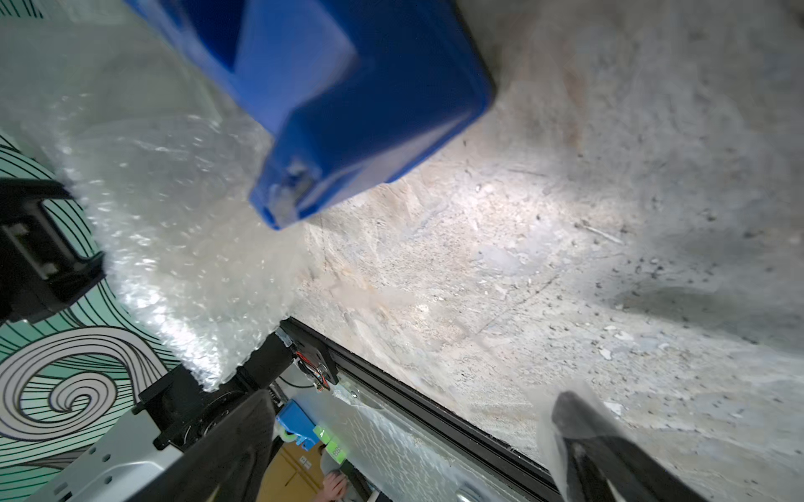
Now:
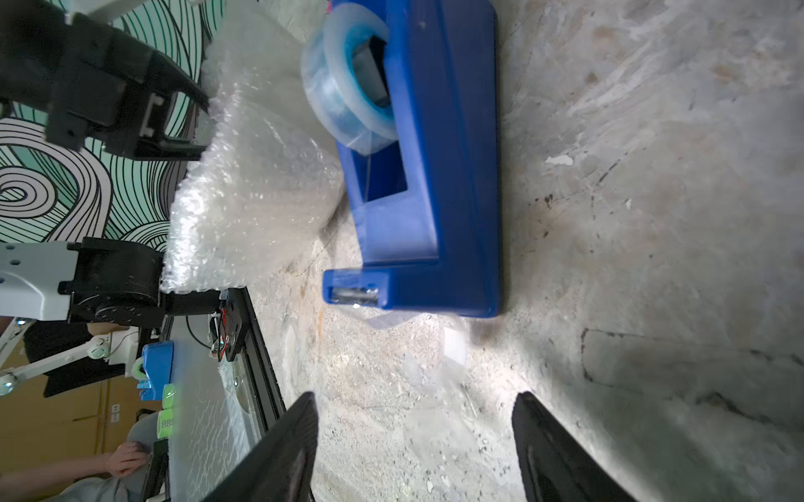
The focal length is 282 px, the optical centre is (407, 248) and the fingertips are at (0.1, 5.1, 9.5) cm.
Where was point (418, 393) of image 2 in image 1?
[525, 277]
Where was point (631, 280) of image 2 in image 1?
out of view
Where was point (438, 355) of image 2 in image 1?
[522, 218]
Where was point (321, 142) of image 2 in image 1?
[200, 109]
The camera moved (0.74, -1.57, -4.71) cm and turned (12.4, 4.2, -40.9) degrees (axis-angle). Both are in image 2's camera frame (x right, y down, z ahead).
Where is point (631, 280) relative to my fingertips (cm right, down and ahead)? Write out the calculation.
Same point in image 1: out of view, so can't triangulate
Estimated depth ~ 10.2 cm
Right of the camera = (x - centre x) * depth / focal length = (631 - 407) * 10.2 / 282 = 8.1 cm
Down from the camera = (y - centre y) * depth / focal length = (280 - 248) * 10.2 / 282 = 1.2 cm
Offset = (right, down, depth) - fingertips = (8.1, 1.2, 10.2) - (0.1, 5.1, 9.5) = (8.0, -3.9, 0.7) cm
If I closed now, would that point be between the fingertips? no
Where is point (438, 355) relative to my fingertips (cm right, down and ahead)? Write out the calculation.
Same point in image 1: (522, 218)
Lens distortion: small
With the camera's turn undone = (522, 218) rotated by (-12.4, -4.2, 40.9) degrees = (474, 350)
Disparity in x = 474 - 438 = 36 px
Pixels from centre = 474 - 407 = 67 px
Depth = (focal length * move right - pixels from centre * move ahead) / disparity = (282 * 0.74 - 67 * (-4.71)) / 36 = (208.68 - (-315.57)) / 36 = 524.25 / 36 = 14.6 cm
Right of the camera ~ 1.6 cm
Down from the camera ~ 5.2 cm
Offset = (right, down, depth) - fingertips = (1.6, 5.2, 14.6) - (0.1, 5.1, 9.5) = (1.5, 0.1, 5.1) cm
If I closed now, would that point be between the fingertips? no
